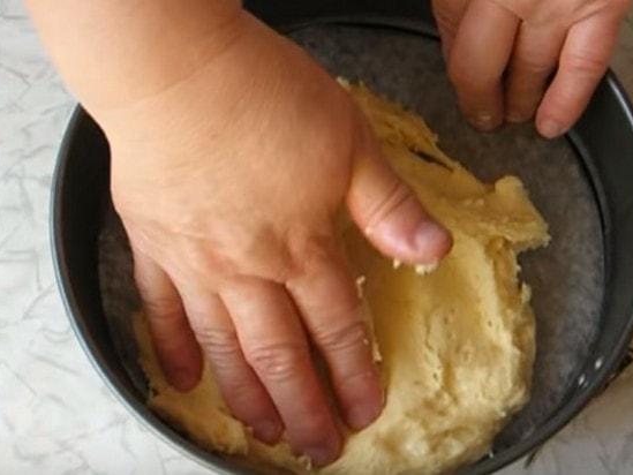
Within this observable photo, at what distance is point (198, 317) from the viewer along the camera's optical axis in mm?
566

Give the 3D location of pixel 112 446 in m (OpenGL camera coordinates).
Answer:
(-0.12, -0.12, -0.65)

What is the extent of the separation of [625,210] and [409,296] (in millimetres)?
143

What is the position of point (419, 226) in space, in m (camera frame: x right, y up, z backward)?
(0.05, 0.01, -0.51)

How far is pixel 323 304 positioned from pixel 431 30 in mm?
235

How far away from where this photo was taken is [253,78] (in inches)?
19.0

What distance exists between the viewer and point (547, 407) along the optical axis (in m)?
0.62

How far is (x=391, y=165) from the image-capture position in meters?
0.59

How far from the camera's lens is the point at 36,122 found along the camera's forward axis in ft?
2.35

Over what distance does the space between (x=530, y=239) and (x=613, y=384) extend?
0.10 metres

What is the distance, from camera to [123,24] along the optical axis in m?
0.46

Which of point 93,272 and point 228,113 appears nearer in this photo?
point 228,113

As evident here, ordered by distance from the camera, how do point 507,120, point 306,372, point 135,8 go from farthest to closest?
point 507,120
point 306,372
point 135,8

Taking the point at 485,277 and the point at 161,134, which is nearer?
the point at 161,134

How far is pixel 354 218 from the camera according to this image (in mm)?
528

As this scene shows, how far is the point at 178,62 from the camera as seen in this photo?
467 mm

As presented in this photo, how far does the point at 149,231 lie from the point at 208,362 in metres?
0.10

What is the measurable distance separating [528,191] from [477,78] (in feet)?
0.27

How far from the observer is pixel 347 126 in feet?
1.68

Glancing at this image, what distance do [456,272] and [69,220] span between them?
22 cm

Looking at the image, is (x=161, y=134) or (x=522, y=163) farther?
(x=522, y=163)

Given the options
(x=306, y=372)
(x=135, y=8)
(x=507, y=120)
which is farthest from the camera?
(x=507, y=120)

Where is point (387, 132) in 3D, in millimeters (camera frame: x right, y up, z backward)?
(42, 63, -646)
